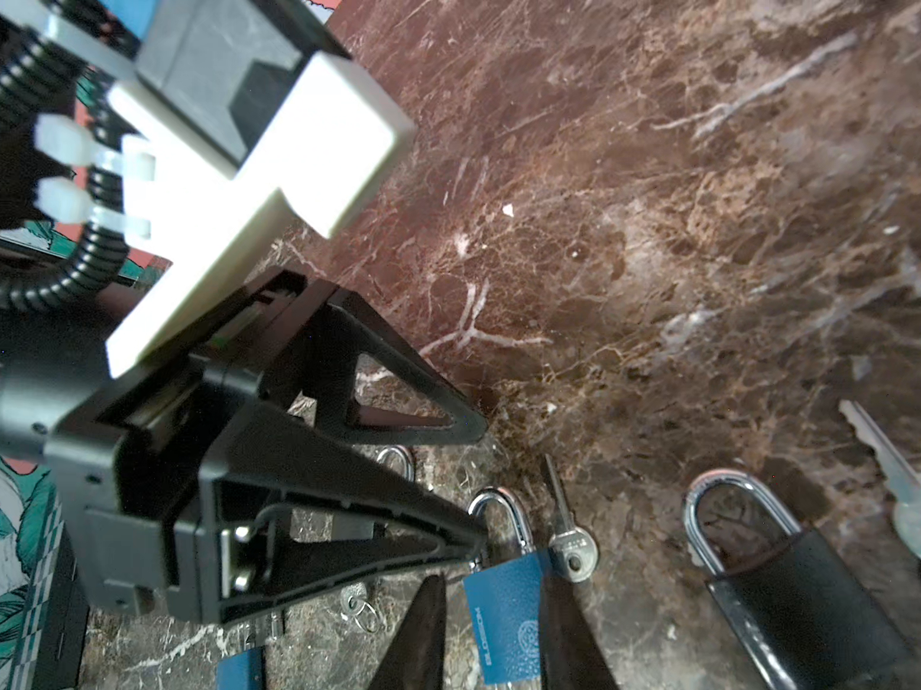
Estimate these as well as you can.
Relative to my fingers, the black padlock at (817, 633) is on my right.
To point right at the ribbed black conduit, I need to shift 9.4 centimeters to the left and 10.2 centimeters up.
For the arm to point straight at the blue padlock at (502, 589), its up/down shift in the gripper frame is 4.3 centimeters down.
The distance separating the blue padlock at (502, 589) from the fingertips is 5.5 centimeters.
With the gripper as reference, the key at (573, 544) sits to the right.
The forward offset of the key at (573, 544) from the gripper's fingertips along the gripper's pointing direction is 4.0 centimeters.
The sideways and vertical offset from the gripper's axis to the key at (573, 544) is 3.2 centimeters to the right and 3.1 centimeters down.
